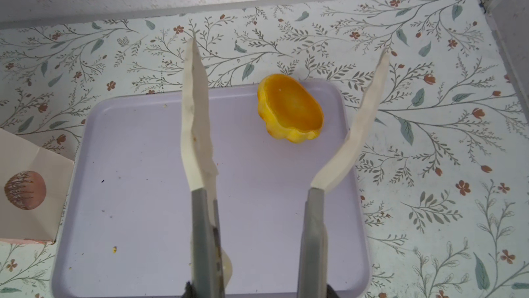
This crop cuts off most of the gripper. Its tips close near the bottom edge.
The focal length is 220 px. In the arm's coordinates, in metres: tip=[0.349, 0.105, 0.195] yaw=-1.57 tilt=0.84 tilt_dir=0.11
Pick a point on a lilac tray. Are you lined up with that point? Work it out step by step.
Lilac tray: at (138, 183)
Spot straight below the gripper: (276, 273)
Error right in the image: about -0.187 m
Error up in the image: about 0.108 m
Image right, in the arm's axes = (cos(yaw), sin(yaw)) = (cos(-1.57), sin(-1.57)) = (0.001, -1.000)
Image up, in the arm's axes = (-sin(yaw), cos(yaw)) = (1.000, 0.001)
Move = error right * image right + error up * image up = -0.187 * (0.001, -1.000) + 0.108 * (1.000, 0.001) = (0.108, 0.187) m
New position = tip + move = (0.349, 0.105) + (0.108, 0.187) = (0.457, 0.292) m
Distance to move = sqrt(0.108^2 + 0.187^2) = 0.216 m
Lined up (within 0.02 m)? 0.216 >= 0.02, so no
